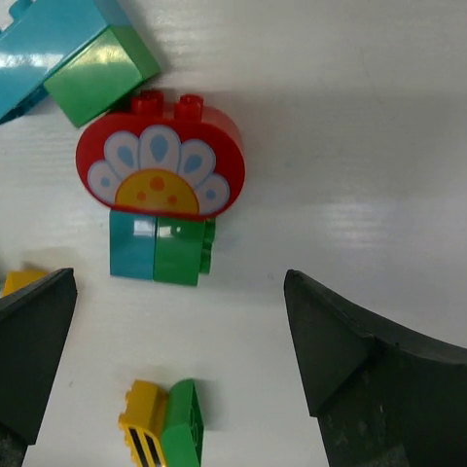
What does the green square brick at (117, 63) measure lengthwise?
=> roughly 4.0 centimeters
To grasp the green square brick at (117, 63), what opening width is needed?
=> roughly 1.9 centimeters
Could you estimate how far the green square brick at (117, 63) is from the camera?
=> roughly 12.7 centimeters
